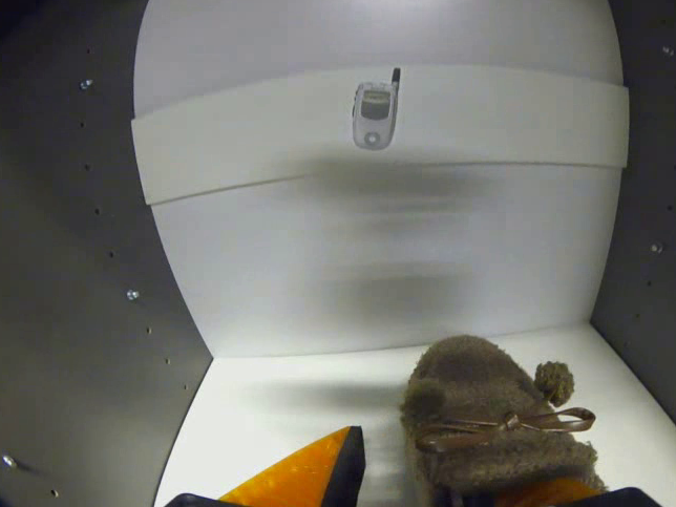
Input: Guess how far the small grey flip phone seen at column 376, row 112 is from the lens. Round it.
Output: 0.19 metres.
Input: Guess how far the white shelf seen at column 521, row 126 is from the lens. Round it.
Output: 0.18 metres.
Input: Guess how far the surface at column 549, row 41 is from the lens. Round it.
Output: 0.15 metres.
Input: Guess how far the cabinet floor seen at column 258, row 429 is from the lens. Round it.
Output: 0.20 metres.
Input: Guess how far the surface at column 194, row 427 is from the lens. Round it.
Output: 0.21 metres.
